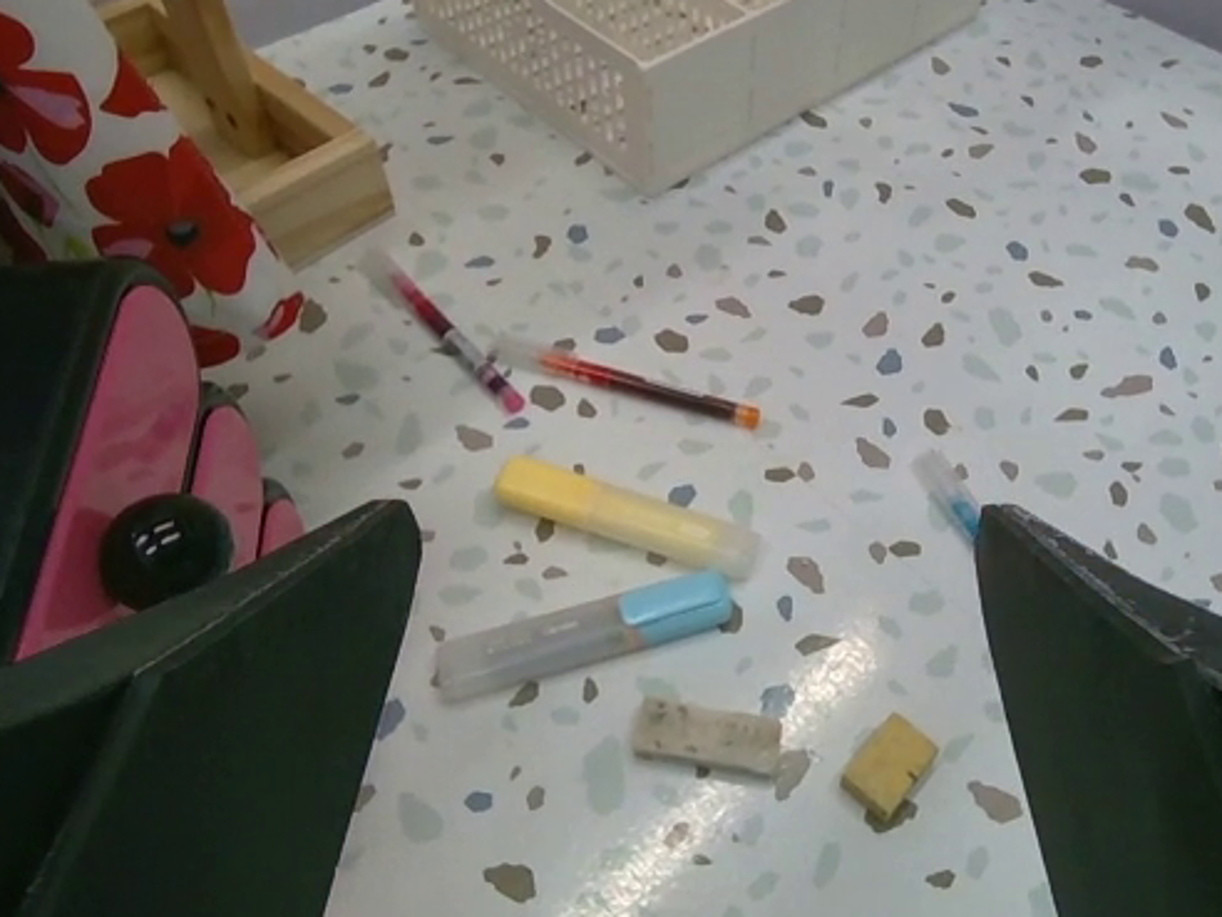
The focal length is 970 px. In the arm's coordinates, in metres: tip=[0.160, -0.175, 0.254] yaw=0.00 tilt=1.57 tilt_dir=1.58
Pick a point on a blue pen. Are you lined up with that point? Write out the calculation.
Blue pen: pixel (552, 642)
Where the gripper would land, going straight down: (701, 907)
Gap right in the image ≈ -0.061 m
Gap up in the image ≈ 0.090 m
Image right, in the arm's axes = (cos(yaw), sin(yaw)) = (cos(0.00), sin(0.00)) = (1.000, 0.000)
Image up, in the arm's axes = (-sin(yaw), cos(yaw)) = (0.000, 1.000)
Move = gap right × image right + gap up × image up = -0.061 × (1.000, 0.000) + 0.090 × (0.000, 1.000) = (-0.061, 0.090) m
Target = tip + move = (0.160, -0.175) + (-0.061, 0.090) = (0.099, -0.085) m
Distance to move = √((-0.061)² + 0.090²) = 0.109 m
Lined up (within 0.02 m)? 0.109 ≥ 0.02, so no
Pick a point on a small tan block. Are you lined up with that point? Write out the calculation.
Small tan block: pixel (895, 759)
Where the gripper would land, going straight down: (701, 907)
Gap right in the image ≈ 0.070 m
Gap up in the image ≈ 0.048 m
Image right, in the arm's axes = (cos(yaw), sin(yaw)) = (cos(0.00), sin(0.00)) = (1.000, 0.000)
Image up, in the arm's axes = (-sin(yaw), cos(yaw)) = (0.000, 1.000)
Move = gap right × image right + gap up × image up = 0.070 × (1.000, 0.000) + 0.048 × (0.000, 1.000) = (0.070, 0.048) m
Target = tip + move = (0.160, -0.175) + (0.070, 0.048) = (0.230, -0.127) m
Distance to move = √(0.070² + 0.048²) = 0.085 m
Lined up (within 0.02 m)? 0.085 ≥ 0.02, so no
